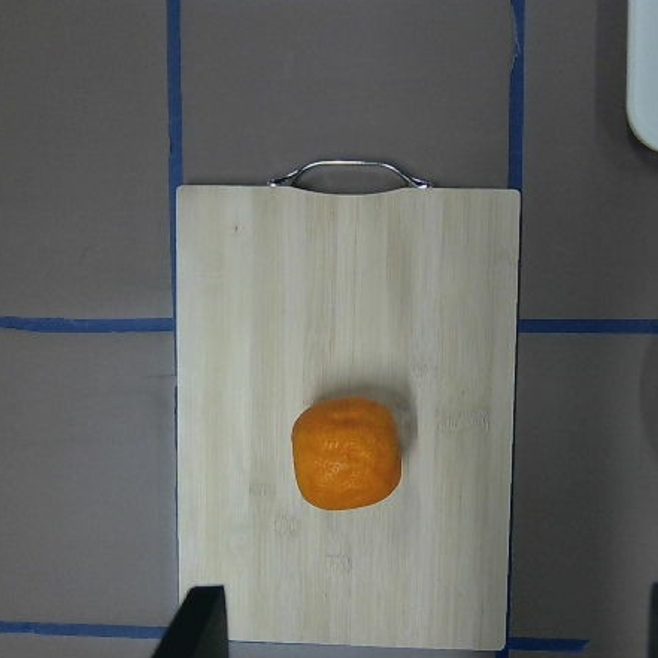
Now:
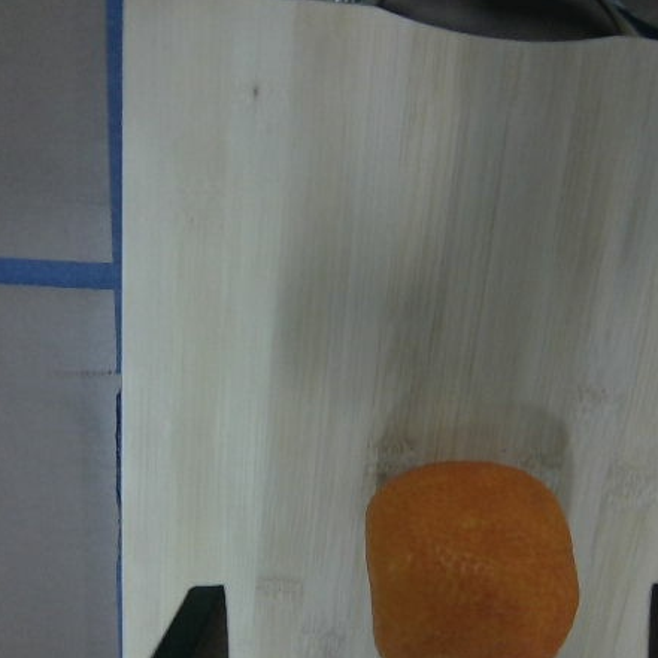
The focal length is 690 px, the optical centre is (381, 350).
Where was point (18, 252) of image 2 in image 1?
[128, 316]
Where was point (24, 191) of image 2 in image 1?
[131, 287]
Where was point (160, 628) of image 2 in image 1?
[195, 505]
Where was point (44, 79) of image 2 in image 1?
[141, 237]
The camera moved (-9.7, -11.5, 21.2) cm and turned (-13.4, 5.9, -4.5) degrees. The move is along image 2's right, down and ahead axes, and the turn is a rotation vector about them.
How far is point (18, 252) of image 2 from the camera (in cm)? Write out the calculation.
Match in image 1: (128, 316)
Lens distortion: small
With the camera's turn undone = (128, 316) rotated by (13.4, -5.9, 4.5) degrees = (41, 119)
Shift in y = 119 - 252 = -133 px
Pixels from centre = 119 - 350 = -231 px
Depth = (focal length * move down - pixels from centre * move ahead) / shift = (690 * (-11.5) - (-231) * 21.2) / (-133) = (-7935 - (-4897.2)) / (-133) = -3037.8 / (-133) = 22.8 cm
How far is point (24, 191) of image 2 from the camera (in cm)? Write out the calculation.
Match in image 1: (131, 287)
Lens distortion: small
With the camera's turn undone = (131, 287) rotated by (13.4, -5.9, 4.5) degrees = (43, 86)
Shift in y = 86 - 191 = -105 px
Pixels from centre = 86 - 350 = -264 px
Depth = (focal length * move down - pixels from centre * move ahead) / shift = (690 * (-11.5) - (-264) * 21.2) / (-105) = (-7935 - (-5596.8)) / (-105) = -2338.2 / (-105) = 22.3 cm
